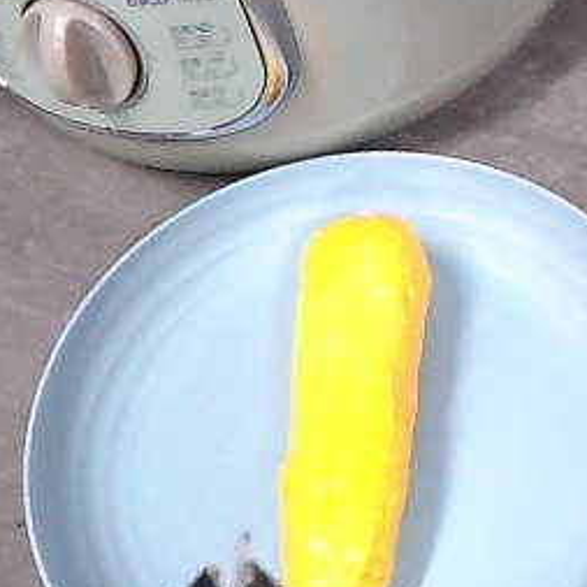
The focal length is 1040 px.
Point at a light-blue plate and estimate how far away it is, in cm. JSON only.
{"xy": [557, 458], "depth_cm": 30.9}
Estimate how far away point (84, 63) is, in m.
0.317
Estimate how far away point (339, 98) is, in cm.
33.8
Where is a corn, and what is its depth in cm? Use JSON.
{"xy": [363, 279], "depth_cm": 31.5}
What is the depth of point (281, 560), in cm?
31.5
